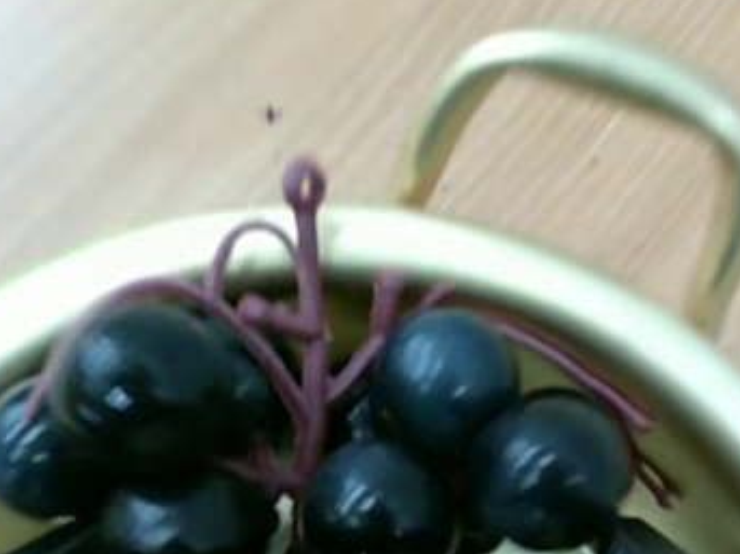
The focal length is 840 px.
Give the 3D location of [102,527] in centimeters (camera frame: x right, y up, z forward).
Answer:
(-3.3, -3.1, 10.6)

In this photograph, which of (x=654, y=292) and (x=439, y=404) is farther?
(x=654, y=292)

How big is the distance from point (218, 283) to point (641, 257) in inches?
4.67

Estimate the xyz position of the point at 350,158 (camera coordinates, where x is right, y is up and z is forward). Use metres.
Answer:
(-0.004, 0.029, 0.213)

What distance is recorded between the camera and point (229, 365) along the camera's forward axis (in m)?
0.104

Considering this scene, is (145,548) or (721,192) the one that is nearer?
(145,548)

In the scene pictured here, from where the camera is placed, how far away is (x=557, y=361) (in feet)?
0.403

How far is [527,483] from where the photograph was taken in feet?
0.325

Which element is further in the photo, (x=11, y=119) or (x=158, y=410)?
(x=11, y=119)

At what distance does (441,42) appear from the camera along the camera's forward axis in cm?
22.3

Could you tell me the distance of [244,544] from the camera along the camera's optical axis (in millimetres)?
102

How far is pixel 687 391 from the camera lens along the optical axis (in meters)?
0.117

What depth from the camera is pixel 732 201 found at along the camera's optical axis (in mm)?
207

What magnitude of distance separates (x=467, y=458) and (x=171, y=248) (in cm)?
5.3

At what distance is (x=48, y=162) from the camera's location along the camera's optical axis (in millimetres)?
214

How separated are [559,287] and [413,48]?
0.389 feet

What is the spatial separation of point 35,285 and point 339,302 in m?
0.043

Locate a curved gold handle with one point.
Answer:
(628, 70)
